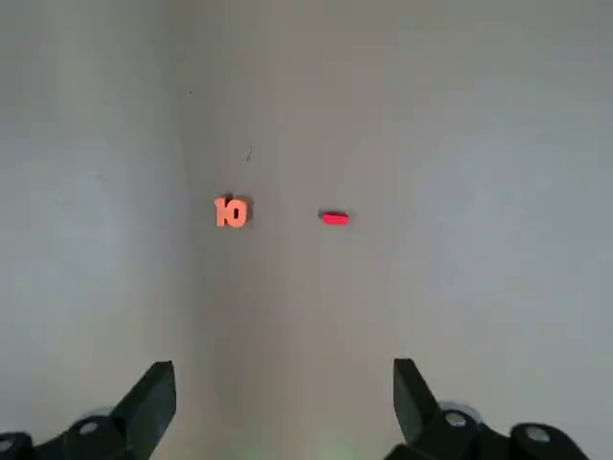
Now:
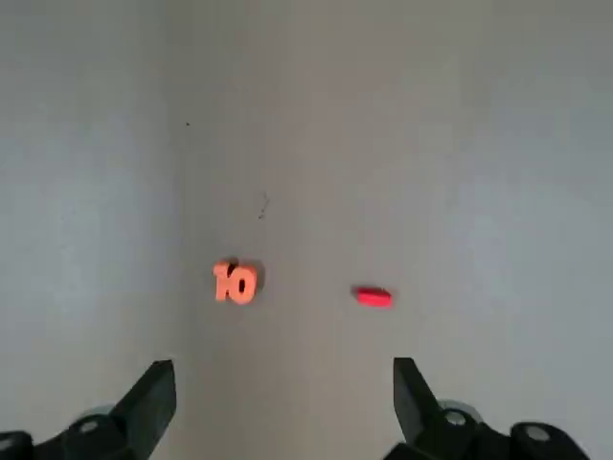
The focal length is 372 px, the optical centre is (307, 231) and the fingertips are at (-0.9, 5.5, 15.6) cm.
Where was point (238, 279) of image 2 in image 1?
[233, 208]
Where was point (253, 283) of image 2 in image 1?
[245, 210]
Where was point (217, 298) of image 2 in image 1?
[217, 224]
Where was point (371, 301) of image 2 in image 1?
[332, 220]
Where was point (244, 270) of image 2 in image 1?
[237, 201]
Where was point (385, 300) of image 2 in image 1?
[344, 220]
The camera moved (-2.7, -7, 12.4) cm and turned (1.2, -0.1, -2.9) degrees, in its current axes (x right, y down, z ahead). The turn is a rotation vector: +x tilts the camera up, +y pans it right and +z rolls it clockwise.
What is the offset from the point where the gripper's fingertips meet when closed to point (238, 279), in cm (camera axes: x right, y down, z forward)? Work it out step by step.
Match in image 1: (233, 208)
Lens distortion: small
Without the rotation = (233, 208) rotated by (-1.2, 0.1, 2.9) degrees = (235, 212)
Disparity in y = 212 - 279 = -67 px
Pixels from centre = 212 - 231 = -19 px
Depth = (focal length × move down - pixels from centre × move ahead) / disparity = (372 × (-7) - (-19) × 12.4) / (-67) = (-2604 - (-235.6)) / (-67) = -2368.4 / (-67) = 35.3 cm
Right of the camera = (x - centre x) × depth / focal length = (238 - 307) × 35.3 / 372 = -6.5 cm
Down from the camera = (y - centre y) × depth / focal length = (279 - 231) × 35.3 / 372 = 4.6 cm
Offset = (right, down, depth) - fingertips = (-6.5, 4.6, 35.3) - (-0.9, 5.5, 15.6) = (-5.6, -0.9, 19.7) cm
Between the fingers? no
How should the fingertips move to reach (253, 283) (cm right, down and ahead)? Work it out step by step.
Match in image 1: (245, 210)
Lens distortion: small
Without the rotation = (245, 210) rotated by (-1.2, 0.1, 2.9) degrees = (247, 215)
Disparity in y = 215 - 283 = -68 px
Pixels from centre = 215 - 231 = -16 px
Depth = (focal length × move down - pixels from centre × move ahead) / disparity = (372 × (-7) - (-16) × 12.4) / (-68) = (-2604 - (-198.4)) / (-68) = -2405.6 / (-68) = 35.4 cm
Right of the camera = (x - centre x) × depth / focal length = (253 - 307) × 35.4 / 372 = -5.1 cm
Down from the camera = (y - centre y) × depth / focal length = (283 - 231) × 35.4 / 372 = 4.9 cm
Offset = (right, down, depth) - fingertips = (-5.1, 4.9, 35.4) - (-0.9, 5.5, 15.6) = (-4.2, -0.6, 19.8) cm
Between the fingers? no
